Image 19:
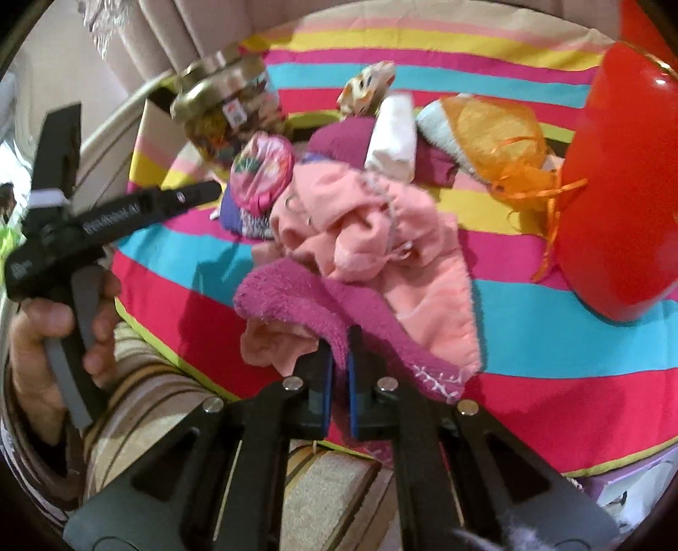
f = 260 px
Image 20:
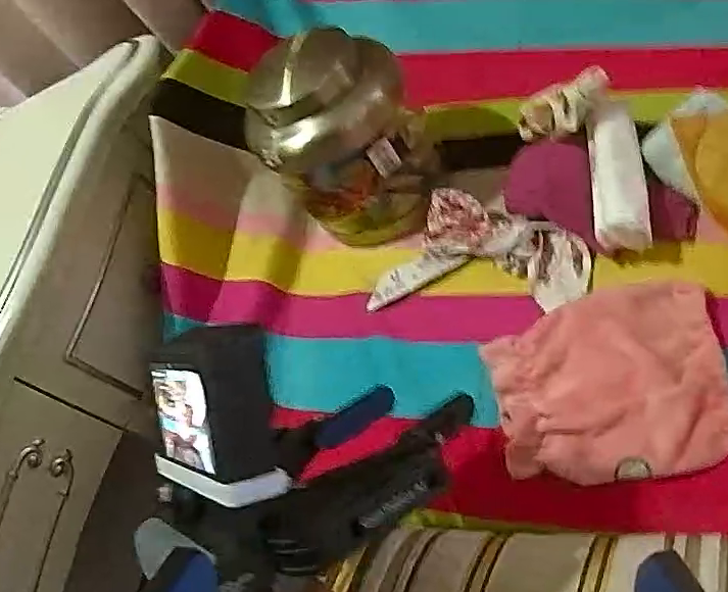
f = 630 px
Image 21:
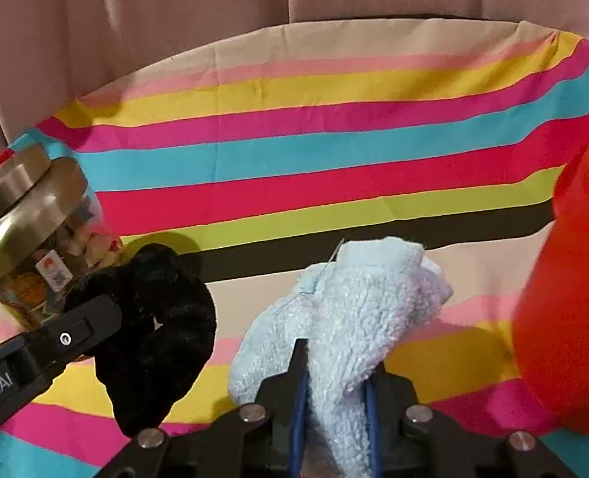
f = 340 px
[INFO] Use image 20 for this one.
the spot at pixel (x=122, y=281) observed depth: 23.4 inches.
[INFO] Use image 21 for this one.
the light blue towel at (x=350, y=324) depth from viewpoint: 4.0 inches.
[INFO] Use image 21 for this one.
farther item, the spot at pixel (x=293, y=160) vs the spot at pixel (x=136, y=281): The spot at pixel (x=293, y=160).
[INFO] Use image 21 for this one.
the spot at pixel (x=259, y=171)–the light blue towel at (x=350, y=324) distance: 13.1 inches.
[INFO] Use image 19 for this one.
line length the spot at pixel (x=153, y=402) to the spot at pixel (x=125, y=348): 4.4 inches.
